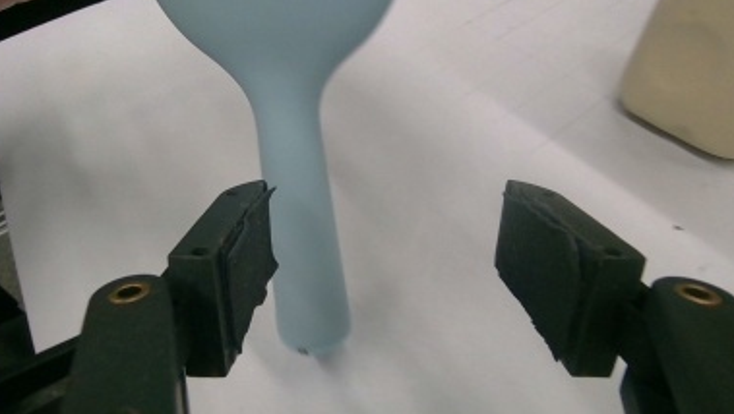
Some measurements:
- Is the cup at [702, 57] farther from the camera than the point at [456, 72], or is it the other way around?
A) the cup at [702, 57]
B) the point at [456, 72]
- B
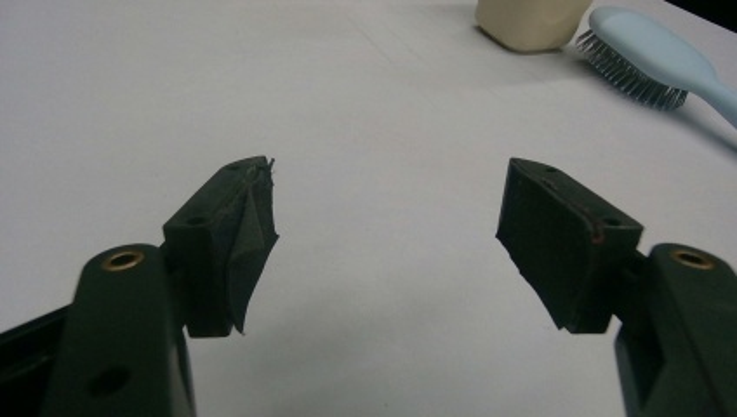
- Is the cup at [529, 21] farther from the camera than the point at [164, 157], or is it the other way around?
A) the point at [164, 157]
B) the cup at [529, 21]
- B
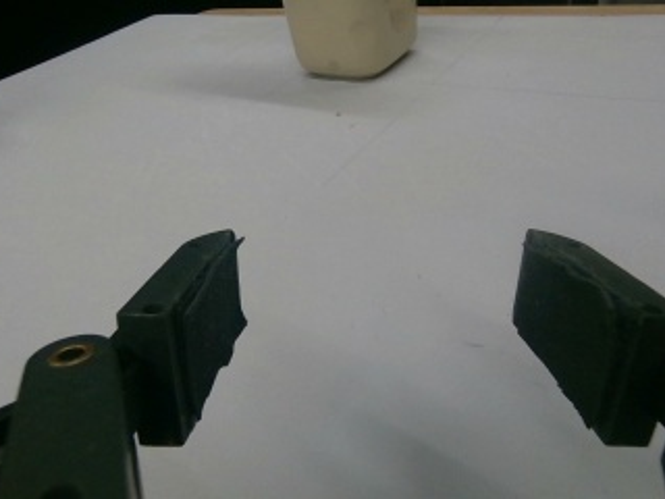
- Is the cup at [350, 34] farther from the camera than the point at [225, 296], or is it the other way around?
A) the cup at [350, 34]
B) the point at [225, 296]
- A
